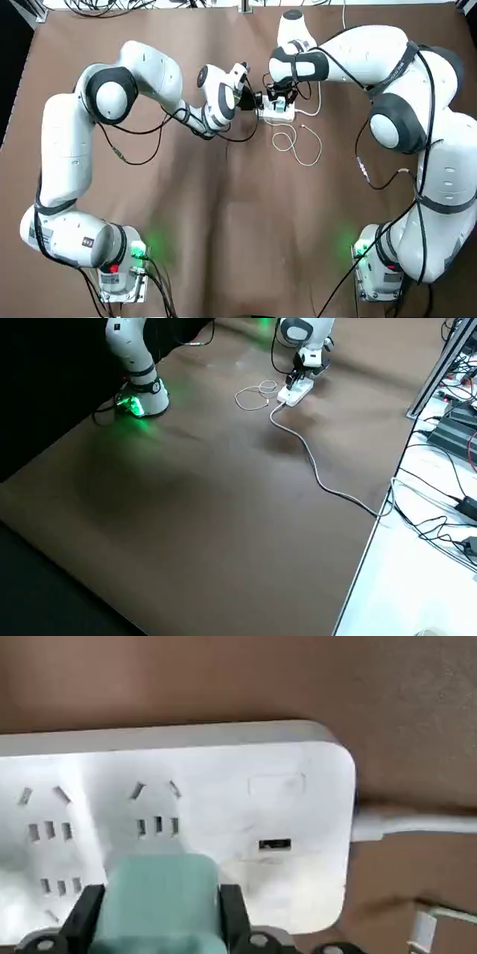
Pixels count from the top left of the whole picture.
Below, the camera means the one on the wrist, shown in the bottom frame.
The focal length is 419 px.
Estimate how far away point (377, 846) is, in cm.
19.4
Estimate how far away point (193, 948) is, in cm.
12.2
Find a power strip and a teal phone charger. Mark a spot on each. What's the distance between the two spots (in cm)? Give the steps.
Power strip: at (220, 775), depth: about 14.9 cm
Teal phone charger: at (157, 900), depth: about 13.4 cm
Gap across the image: about 4.5 cm
Depth gap = 14.9 - 13.4 = 1.5 cm
Straight-line distance = sqrt(gap across the image^2 + depth gap^2) = sqrt(4.5^2 + 1.5^2) = 4.7 cm
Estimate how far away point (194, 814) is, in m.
0.155
